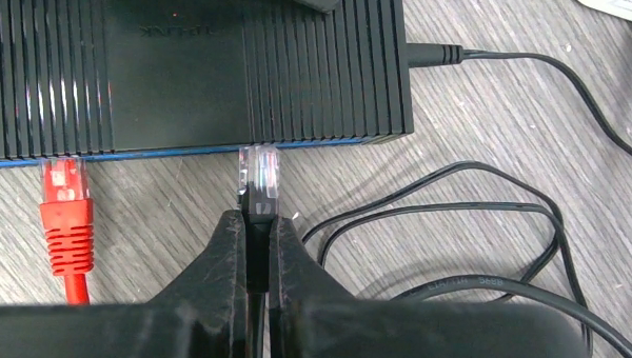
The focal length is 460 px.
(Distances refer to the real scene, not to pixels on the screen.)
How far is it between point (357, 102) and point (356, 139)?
12mm

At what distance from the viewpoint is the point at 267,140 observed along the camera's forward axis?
13.5 centimetres

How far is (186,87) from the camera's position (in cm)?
12.8

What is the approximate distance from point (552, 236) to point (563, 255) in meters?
0.012

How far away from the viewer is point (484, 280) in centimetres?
18.3

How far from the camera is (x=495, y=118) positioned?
186 mm

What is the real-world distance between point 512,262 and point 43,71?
0.596 feet

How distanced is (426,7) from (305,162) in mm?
75

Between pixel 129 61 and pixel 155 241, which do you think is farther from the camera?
pixel 155 241

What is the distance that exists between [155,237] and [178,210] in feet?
0.040

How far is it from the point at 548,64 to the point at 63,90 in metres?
0.179

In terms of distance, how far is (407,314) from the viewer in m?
0.035

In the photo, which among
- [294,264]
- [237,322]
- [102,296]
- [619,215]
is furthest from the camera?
[619,215]

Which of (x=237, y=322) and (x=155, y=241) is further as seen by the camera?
(x=155, y=241)

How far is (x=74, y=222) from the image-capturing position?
0.130 meters

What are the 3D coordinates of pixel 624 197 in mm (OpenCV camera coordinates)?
(129, 8, 205)

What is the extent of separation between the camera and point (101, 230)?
0.486 feet

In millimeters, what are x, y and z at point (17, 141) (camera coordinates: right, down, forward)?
(-82, -10, 117)

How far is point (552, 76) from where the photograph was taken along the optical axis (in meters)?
0.192

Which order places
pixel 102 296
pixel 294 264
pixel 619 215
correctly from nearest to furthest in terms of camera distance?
1. pixel 294 264
2. pixel 102 296
3. pixel 619 215

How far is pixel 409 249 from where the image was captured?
17.9 cm

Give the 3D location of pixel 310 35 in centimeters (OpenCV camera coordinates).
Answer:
(-0.2, -4.3, 13.7)

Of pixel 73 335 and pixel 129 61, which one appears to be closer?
pixel 73 335
